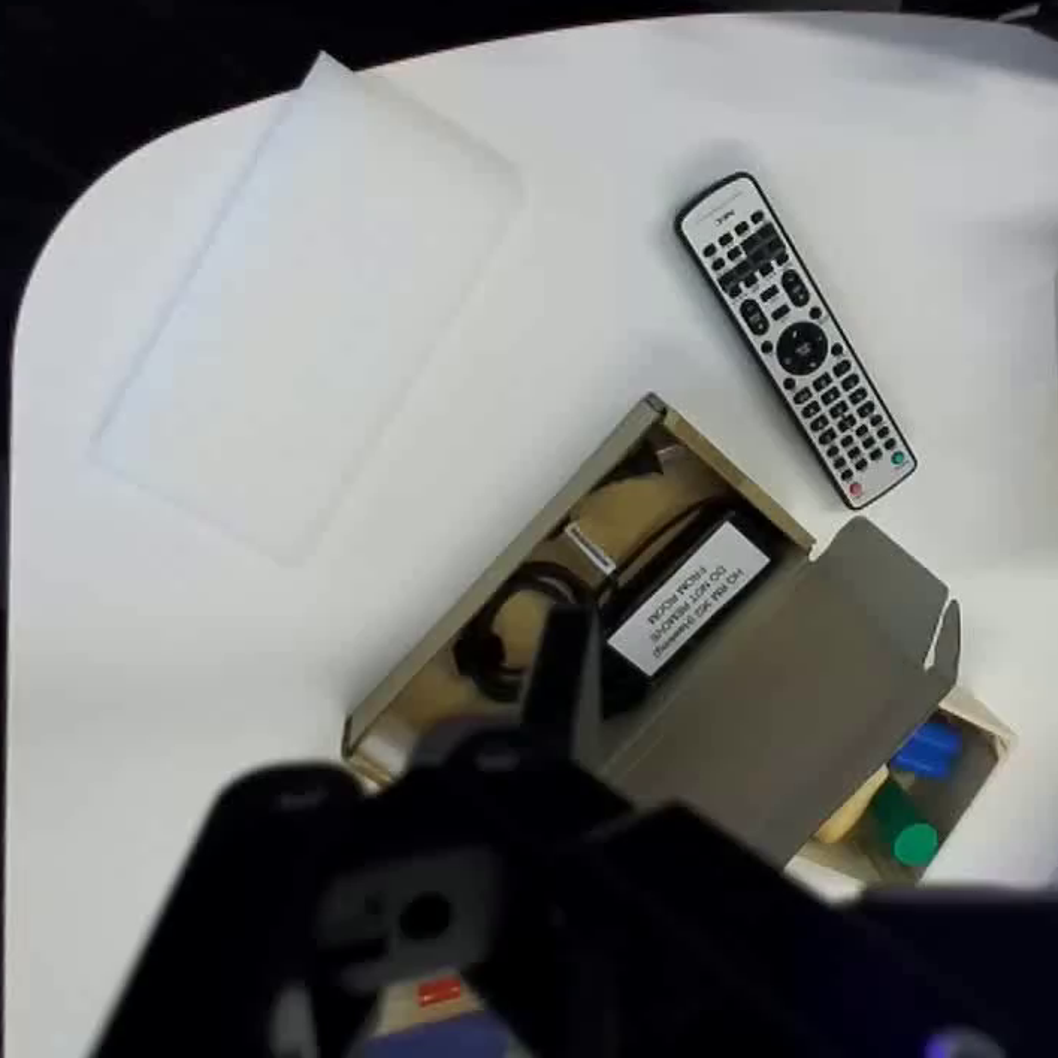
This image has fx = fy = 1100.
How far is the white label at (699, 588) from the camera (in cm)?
63.0
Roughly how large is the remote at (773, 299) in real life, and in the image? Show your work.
Actual span ≈ 20.5 cm
Edges: (706, 190), (889, 488)
Span in the image = √((889 - 706)² + (488 - 190)²) = 350 px
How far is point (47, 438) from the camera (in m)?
0.546
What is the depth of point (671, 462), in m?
0.630
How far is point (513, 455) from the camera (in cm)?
61.0
